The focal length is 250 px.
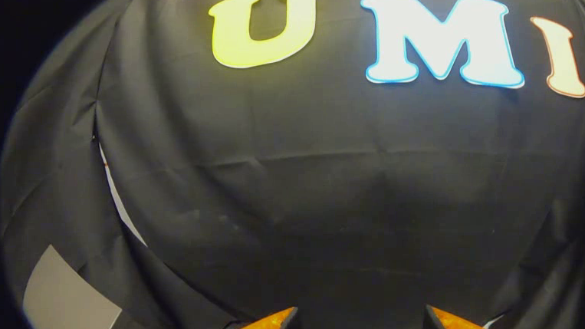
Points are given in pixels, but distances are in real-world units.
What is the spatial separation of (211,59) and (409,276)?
3.003 ft

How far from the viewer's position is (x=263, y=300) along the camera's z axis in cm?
80.6

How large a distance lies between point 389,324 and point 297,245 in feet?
1.60

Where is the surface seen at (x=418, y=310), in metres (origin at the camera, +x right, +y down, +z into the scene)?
(0.396, 0.555, 0.620)

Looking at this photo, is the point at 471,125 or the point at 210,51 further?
the point at 210,51

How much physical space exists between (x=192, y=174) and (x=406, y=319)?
90.1cm

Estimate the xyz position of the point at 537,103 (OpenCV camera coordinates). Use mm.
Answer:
(553, -226, 379)

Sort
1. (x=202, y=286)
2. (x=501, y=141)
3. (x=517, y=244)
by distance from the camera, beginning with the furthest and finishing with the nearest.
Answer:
1. (x=202, y=286)
2. (x=517, y=244)
3. (x=501, y=141)

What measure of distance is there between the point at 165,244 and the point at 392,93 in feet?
2.94

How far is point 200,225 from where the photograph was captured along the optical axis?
2.524 ft

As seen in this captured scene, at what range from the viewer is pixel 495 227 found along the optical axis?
0.49m

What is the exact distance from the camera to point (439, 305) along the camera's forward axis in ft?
1.97

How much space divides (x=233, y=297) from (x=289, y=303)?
0.24 metres

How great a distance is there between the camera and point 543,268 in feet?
1.56

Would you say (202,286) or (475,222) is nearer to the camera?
(475,222)

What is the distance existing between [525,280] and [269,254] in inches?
37.99

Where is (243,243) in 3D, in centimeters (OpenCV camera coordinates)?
(-16.6, 27.3, 75.5)

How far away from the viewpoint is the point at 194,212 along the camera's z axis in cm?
76.3

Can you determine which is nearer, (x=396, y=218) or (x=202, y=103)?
(x=396, y=218)

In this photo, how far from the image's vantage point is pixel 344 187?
0.59 meters

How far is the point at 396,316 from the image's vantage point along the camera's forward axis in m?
0.64

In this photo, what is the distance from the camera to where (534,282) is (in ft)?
1.63

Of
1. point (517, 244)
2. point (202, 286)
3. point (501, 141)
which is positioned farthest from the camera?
point (202, 286)
